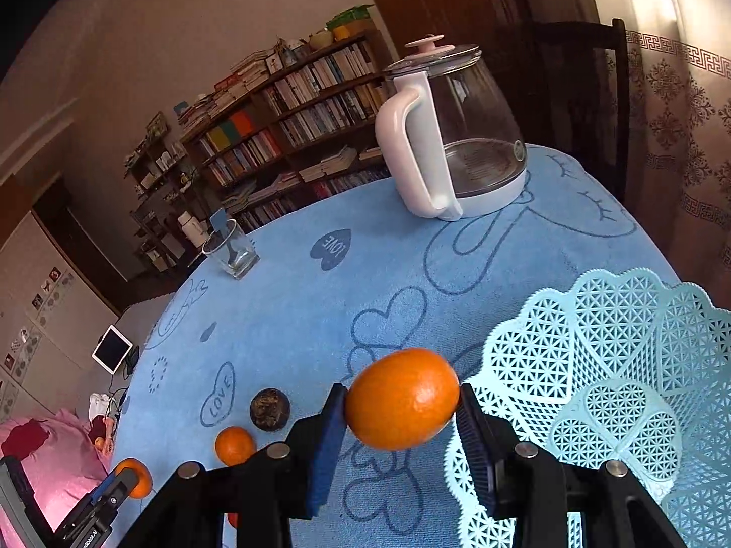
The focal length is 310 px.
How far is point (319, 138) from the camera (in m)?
1.671
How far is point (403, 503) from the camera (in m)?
0.184
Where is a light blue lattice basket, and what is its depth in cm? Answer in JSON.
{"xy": [628, 367], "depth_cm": 17.6}
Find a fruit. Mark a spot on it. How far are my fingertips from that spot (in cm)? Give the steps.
Where the fingertips would meet: at (402, 399), depth: about 12.9 cm
Fruit: at (404, 397), depth: about 10.2 cm
Forward = object depth - fingertip depth = 10.2 - 12.9 = -2.7 cm
Right of the fingertips: about 0.0 cm
Down from the fingertips: about -0.9 cm
Straight-line distance = sqrt(forward^2 + right^2 + down^2) = sqrt((-2.7)^2 + 0.0^2 + (-0.9)^2) = 2.8 cm
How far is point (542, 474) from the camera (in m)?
0.061
